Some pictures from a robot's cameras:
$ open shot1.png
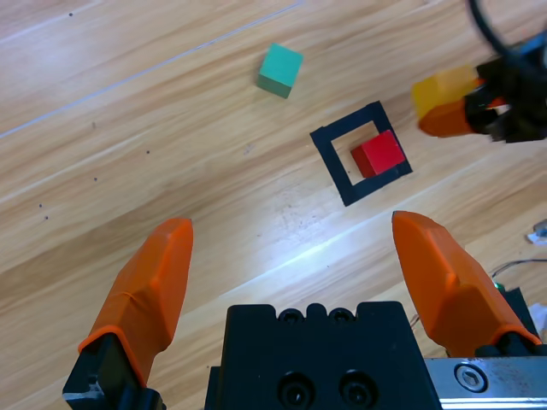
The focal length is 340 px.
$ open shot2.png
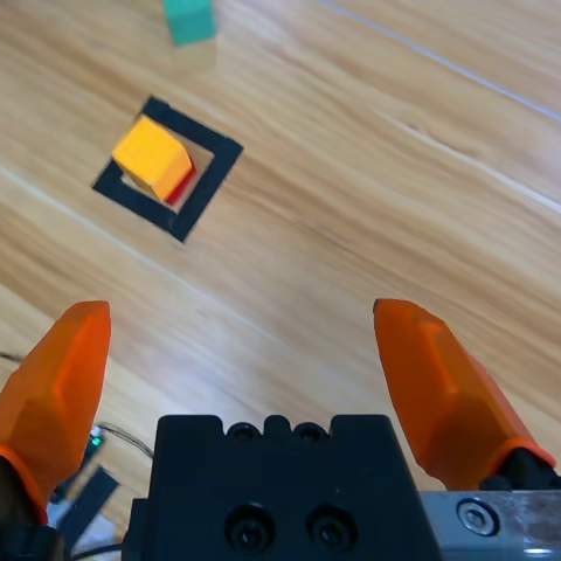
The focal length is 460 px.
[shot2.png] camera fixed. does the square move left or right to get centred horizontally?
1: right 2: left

1: right

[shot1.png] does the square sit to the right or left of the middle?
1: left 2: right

2: right

